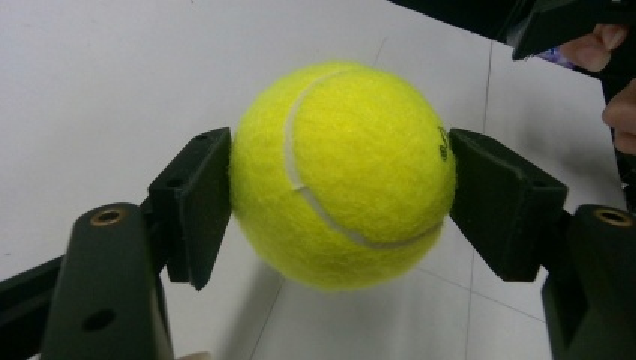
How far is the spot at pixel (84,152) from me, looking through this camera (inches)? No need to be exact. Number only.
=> 7
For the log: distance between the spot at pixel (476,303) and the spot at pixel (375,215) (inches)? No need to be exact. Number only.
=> 5
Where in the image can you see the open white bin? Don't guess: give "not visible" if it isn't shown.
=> not visible
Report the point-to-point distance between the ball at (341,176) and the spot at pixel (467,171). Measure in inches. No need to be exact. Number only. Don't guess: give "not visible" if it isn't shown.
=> 2
